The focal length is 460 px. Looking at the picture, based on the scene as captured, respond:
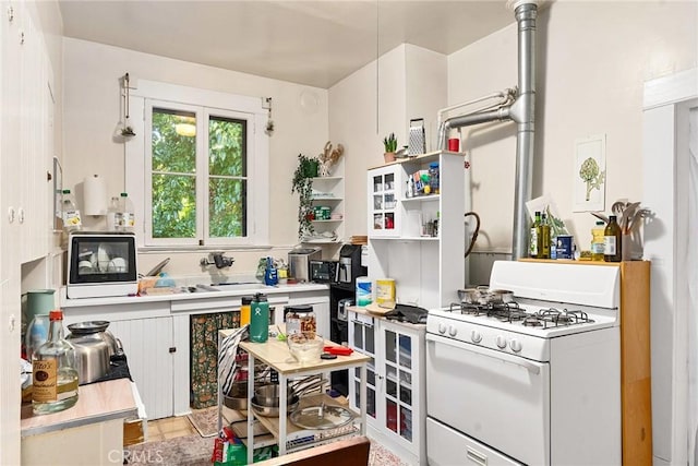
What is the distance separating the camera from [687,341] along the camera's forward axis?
2258mm

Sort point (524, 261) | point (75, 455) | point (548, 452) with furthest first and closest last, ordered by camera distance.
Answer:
1. point (524, 261)
2. point (548, 452)
3. point (75, 455)

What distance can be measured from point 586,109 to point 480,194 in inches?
37.7

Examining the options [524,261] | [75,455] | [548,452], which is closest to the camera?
[75,455]

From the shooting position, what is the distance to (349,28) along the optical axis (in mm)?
3395

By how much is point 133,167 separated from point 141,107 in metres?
0.51

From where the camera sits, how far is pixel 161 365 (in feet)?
11.0

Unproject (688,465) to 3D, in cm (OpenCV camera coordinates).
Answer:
(166, 114, 223)

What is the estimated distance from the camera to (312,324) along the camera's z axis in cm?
210

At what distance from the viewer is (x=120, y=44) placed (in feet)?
12.2

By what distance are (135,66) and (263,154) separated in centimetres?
130

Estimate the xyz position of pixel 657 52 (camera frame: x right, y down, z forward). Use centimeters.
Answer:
(160, -93, 237)

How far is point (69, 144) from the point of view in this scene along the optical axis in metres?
3.63

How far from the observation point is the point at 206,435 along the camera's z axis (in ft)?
10.0

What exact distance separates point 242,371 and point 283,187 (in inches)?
90.2

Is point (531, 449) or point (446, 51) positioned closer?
point (531, 449)

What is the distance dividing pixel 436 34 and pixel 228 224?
245 centimetres

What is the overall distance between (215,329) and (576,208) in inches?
107

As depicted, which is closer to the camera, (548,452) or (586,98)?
(548,452)

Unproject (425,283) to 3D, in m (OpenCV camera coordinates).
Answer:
(0.53, 0.35, 3.15)

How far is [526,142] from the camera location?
289cm

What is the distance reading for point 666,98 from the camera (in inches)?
89.4

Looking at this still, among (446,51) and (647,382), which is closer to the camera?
(647,382)
